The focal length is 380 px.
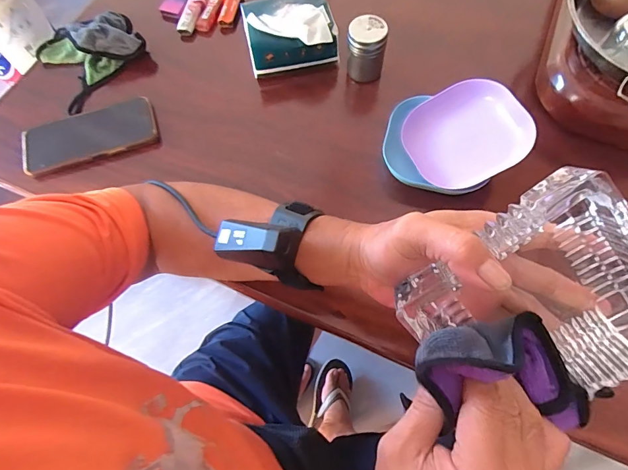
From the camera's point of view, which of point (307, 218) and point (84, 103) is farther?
point (84, 103)

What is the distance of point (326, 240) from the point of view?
1.024 ft

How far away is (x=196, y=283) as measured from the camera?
117.5 centimetres

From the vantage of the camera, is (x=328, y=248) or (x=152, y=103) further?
(x=152, y=103)

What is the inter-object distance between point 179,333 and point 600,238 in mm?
1130

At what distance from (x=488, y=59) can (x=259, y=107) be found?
36.4 centimetres

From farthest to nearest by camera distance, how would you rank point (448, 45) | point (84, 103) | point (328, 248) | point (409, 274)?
point (448, 45) > point (84, 103) > point (328, 248) > point (409, 274)

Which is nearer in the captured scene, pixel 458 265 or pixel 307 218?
pixel 458 265

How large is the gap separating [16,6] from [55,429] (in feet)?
4.883

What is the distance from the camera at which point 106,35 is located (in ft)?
1.721

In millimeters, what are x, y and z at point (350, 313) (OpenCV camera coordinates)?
(40, 85, 411)

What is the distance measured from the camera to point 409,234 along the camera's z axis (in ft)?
0.781

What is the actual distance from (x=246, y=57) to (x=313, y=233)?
39.9cm

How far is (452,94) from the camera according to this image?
467 millimetres

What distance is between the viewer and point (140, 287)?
1163 mm

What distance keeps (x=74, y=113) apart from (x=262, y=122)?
9.99 inches

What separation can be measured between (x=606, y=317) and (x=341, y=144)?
0.338 metres

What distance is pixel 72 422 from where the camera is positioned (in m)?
0.228

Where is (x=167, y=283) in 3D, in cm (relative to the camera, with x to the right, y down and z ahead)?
(-44.7, 14.9, 117.1)

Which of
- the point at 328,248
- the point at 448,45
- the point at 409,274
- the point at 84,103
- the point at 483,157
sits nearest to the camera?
the point at 409,274

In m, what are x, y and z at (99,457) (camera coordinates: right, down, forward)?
(-0.129, 0.135, 0.232)

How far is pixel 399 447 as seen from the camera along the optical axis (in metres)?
0.230

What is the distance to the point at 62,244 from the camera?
0.277 m
